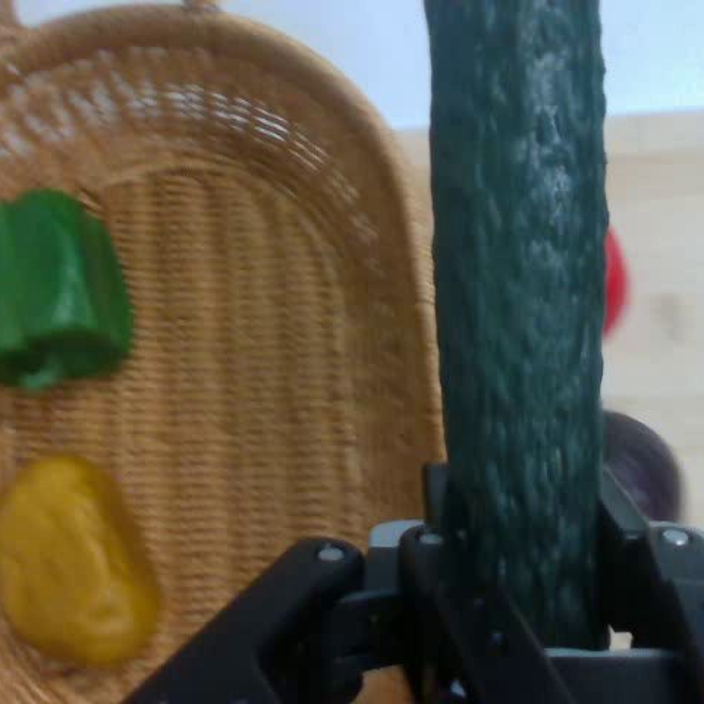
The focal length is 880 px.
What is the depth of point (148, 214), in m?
0.448
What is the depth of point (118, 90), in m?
0.431
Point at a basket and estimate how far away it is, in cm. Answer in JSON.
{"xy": [266, 418], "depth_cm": 41.8}
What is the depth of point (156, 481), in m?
0.417
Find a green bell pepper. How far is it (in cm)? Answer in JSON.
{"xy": [43, 316], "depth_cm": 37.5}
